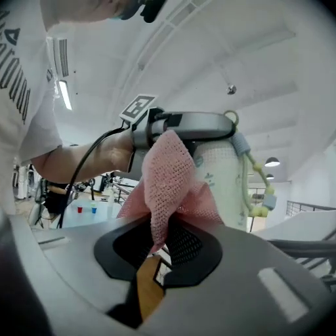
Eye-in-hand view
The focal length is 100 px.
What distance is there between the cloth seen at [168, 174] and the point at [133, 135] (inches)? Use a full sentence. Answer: Taking depth into account, the cloth seen at [168, 174] and the point at [133, 135] are 3.2 in apart.
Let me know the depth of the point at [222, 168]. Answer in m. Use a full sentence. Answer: The point at [222, 168] lies at roughly 0.109 m from the camera.
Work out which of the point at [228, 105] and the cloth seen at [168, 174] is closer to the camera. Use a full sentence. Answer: Looking at the point at [228, 105] and the cloth seen at [168, 174], what sits nearer the lens is the cloth seen at [168, 174].
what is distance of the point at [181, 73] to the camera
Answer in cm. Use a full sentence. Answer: Seen from the camera, the point at [181, 73] lies at a depth of 170.0 cm.
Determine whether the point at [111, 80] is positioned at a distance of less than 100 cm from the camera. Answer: No
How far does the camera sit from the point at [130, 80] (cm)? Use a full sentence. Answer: The distance from the camera to the point at [130, 80] is 174.1 cm.
